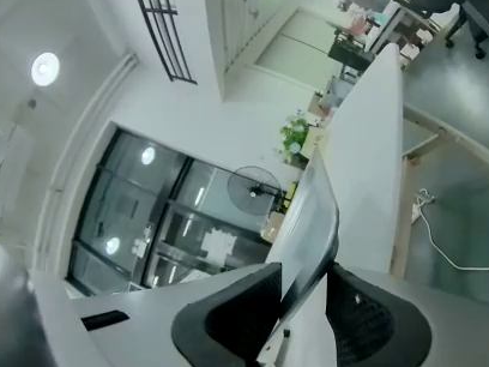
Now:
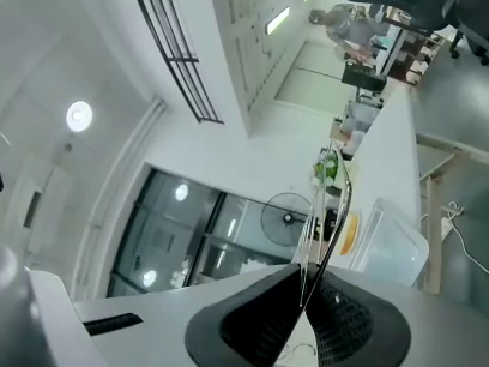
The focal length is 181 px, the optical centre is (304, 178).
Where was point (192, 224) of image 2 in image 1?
[156, 190]
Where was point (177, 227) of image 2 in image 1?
[142, 192]
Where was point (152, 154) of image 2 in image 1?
[119, 112]
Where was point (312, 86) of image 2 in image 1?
[296, 56]
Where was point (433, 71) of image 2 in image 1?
[424, 57]
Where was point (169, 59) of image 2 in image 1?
[147, 10]
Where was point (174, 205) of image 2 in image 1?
[139, 169]
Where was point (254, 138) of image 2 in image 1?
[228, 103]
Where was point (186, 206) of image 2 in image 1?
[151, 171]
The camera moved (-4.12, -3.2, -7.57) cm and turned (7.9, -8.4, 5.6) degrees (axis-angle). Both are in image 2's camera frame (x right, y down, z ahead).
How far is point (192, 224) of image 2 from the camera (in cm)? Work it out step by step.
Same point in image 1: (156, 190)
Lens distortion: too large to triangulate
Estimated depth ≈ 312.2 cm
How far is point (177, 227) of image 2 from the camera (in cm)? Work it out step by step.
Same point in image 1: (142, 192)
Lens distortion: too large to triangulate
Estimated depth ≈ 307.4 cm
